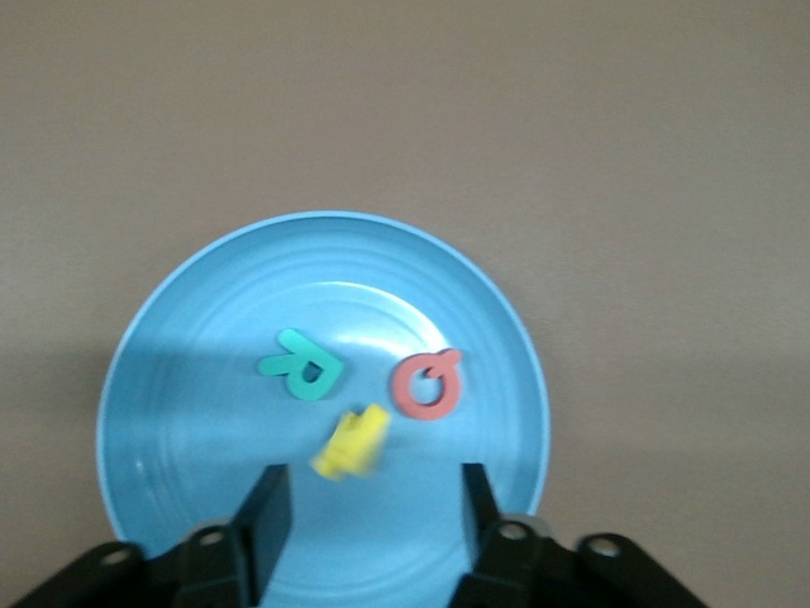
- jaw tip to the blue plate at pixel (191, 419) distance: 11 centimeters.
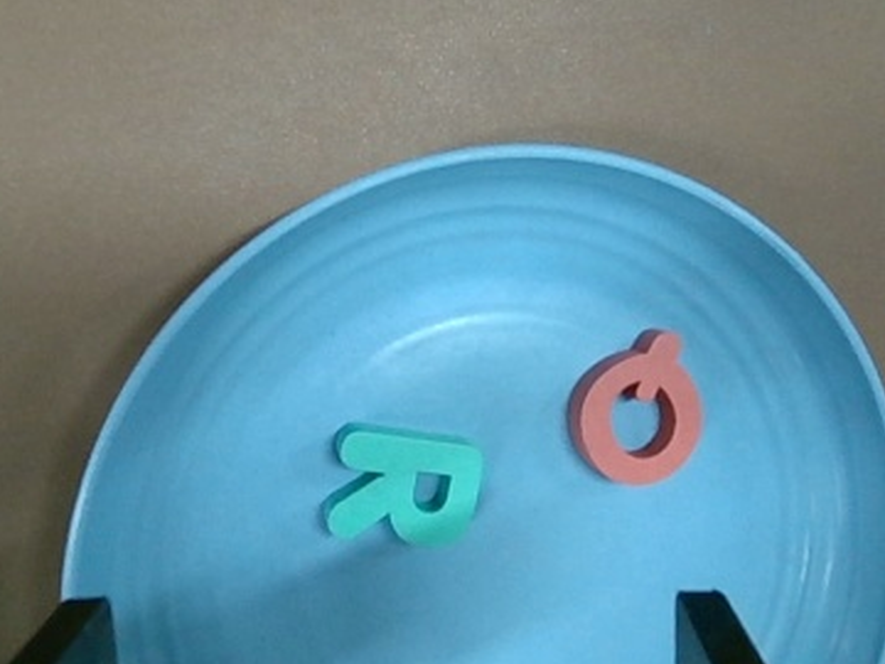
- jaw tip to the blue plate at pixel (790, 404) distance: 12 centimeters.
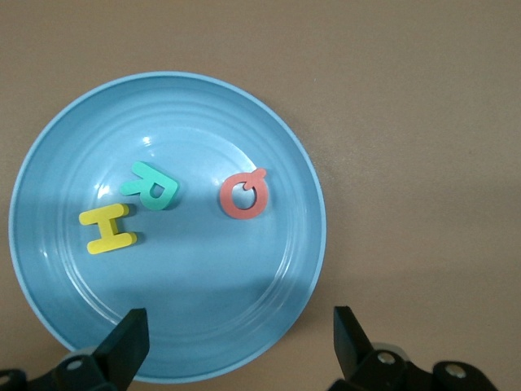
- jaw tip to the glossy plate at pixel (269, 318) distance: 5 centimeters.
